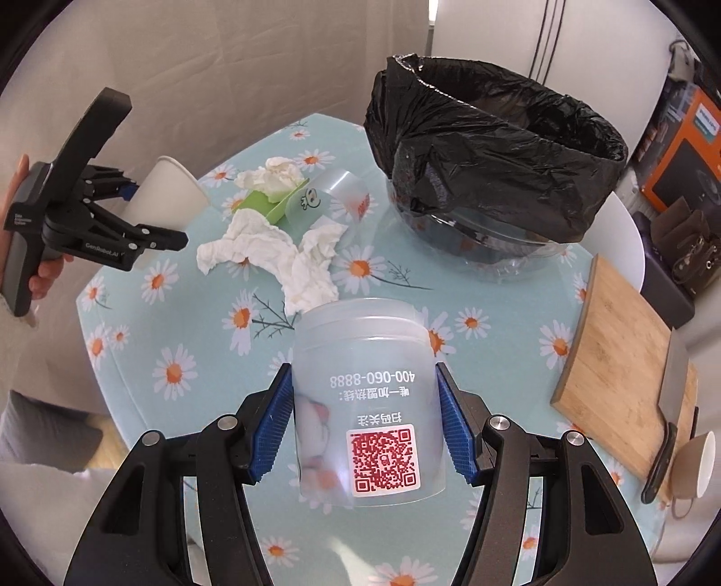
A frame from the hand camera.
the black-lined bin at pixel <491, 171> compared to pixel <411, 426>, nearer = pixel <411, 426>
deeper of the frosted plastic cup at pixel <367, 406> and pixel <429, 248> = pixel <429, 248>
pixel <271, 489> z-depth (cm) = 18.9
